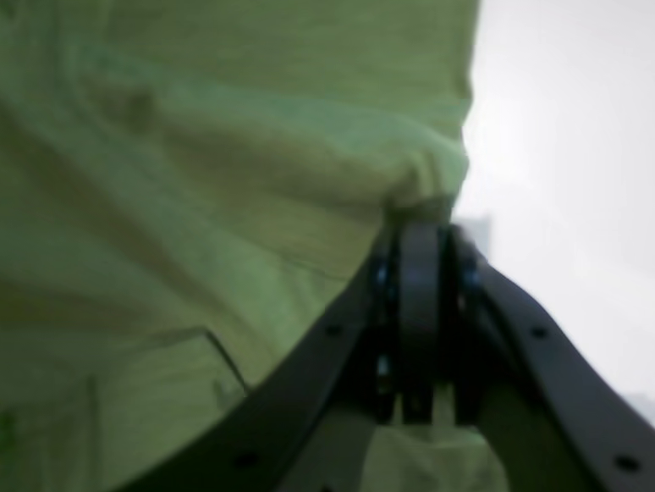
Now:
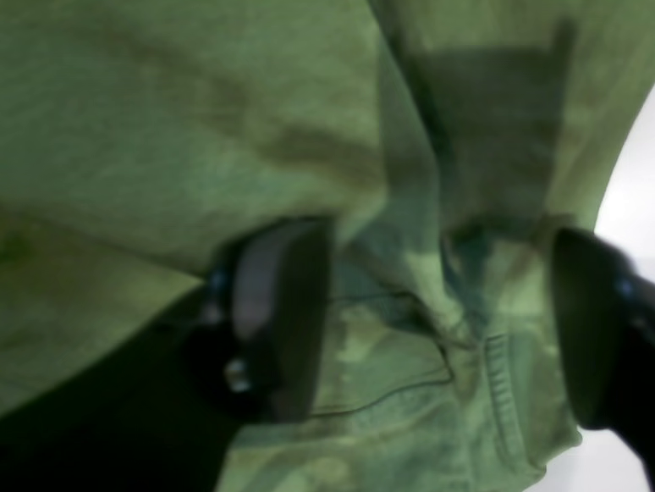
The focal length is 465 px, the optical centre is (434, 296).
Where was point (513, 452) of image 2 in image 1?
out of view
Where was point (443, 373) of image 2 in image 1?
out of view
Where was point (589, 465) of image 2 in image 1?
out of view
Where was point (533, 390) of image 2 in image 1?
out of view
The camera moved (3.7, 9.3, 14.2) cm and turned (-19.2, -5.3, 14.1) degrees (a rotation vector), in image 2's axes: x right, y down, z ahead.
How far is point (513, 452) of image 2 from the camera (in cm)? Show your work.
Match in image 1: out of view, so can't triangulate
Depth ≈ 13.9 cm
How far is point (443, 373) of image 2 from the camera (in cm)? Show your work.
Match in image 1: out of view, so can't triangulate
Depth ≈ 13.0 cm
